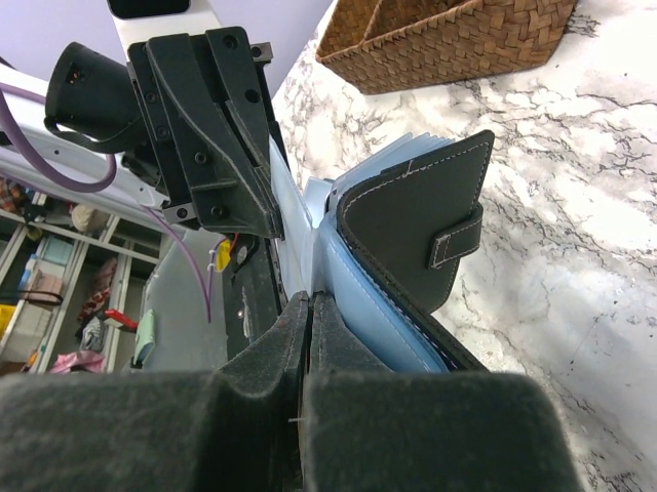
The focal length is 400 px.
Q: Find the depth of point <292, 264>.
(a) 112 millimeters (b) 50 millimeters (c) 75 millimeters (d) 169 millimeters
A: d
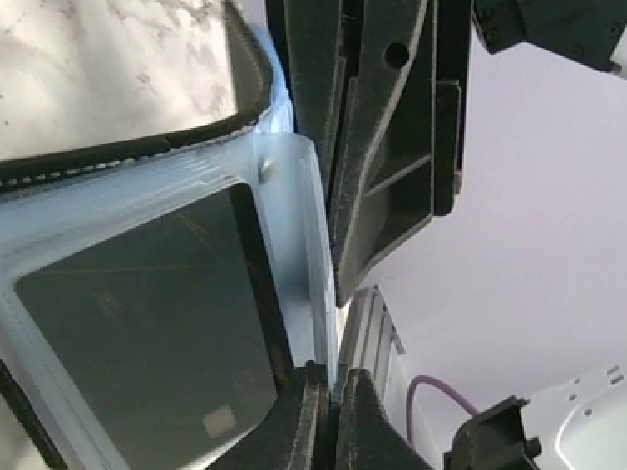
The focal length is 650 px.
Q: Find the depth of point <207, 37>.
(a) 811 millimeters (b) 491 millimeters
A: b
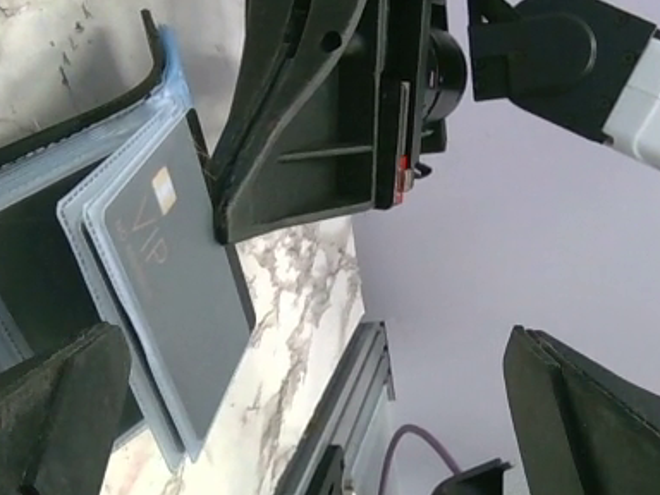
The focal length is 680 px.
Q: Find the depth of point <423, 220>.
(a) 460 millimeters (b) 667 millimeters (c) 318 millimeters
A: b
